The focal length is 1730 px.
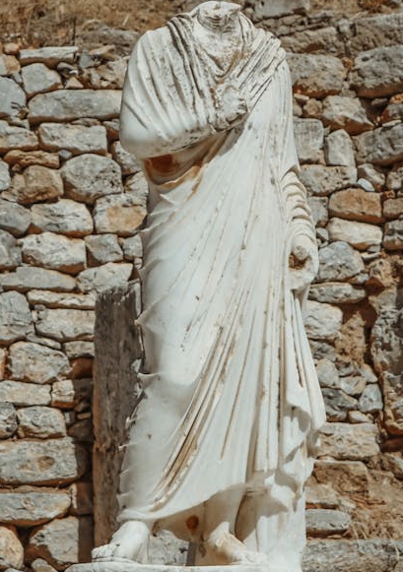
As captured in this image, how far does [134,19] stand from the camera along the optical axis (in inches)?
381

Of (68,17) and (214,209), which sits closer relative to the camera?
(214,209)

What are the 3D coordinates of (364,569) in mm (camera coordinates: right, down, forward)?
(787, 1374, 8384)

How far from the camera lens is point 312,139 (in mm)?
9279

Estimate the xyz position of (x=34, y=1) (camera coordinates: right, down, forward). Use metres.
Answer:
(-0.94, -1.61, 9.76)

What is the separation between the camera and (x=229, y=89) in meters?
4.92

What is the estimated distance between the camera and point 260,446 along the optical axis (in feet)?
15.3

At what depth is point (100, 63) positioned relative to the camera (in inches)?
363

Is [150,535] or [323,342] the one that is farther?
[323,342]

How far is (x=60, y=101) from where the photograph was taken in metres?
9.15

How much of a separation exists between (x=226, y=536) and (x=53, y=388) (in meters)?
4.12

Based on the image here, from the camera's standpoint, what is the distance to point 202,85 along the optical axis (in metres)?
4.91

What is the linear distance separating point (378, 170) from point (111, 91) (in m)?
1.49

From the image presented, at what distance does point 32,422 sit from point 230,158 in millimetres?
4001

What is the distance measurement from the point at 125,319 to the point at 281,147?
3504mm

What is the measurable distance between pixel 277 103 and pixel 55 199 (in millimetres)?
4136

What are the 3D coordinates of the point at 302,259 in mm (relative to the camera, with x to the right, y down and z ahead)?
(286, -76, 4924)

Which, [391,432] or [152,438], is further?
[391,432]

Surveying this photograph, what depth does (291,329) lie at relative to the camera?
4.81 meters

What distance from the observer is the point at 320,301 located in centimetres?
909

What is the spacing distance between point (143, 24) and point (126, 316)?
203 cm
